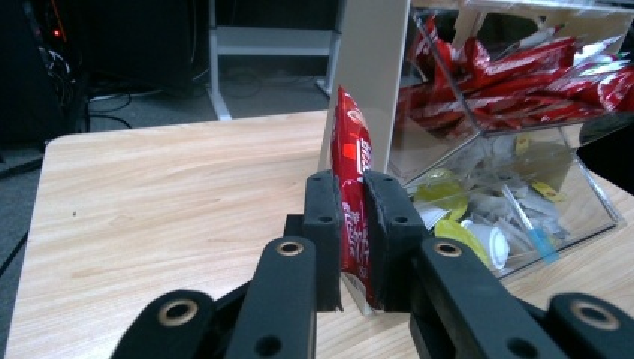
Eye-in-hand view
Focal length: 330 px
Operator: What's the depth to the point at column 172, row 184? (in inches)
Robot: Roughly 15.2 in.
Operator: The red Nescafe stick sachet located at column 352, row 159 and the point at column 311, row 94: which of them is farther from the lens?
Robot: The point at column 311, row 94.
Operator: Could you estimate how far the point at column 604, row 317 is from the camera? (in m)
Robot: Roughly 0.051 m.
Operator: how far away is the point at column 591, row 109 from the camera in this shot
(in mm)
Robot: Roughly 193 mm.
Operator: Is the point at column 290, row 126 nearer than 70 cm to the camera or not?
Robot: Yep.
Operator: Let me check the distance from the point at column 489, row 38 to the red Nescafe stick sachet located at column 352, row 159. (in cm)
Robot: Roughly 20.0 cm.
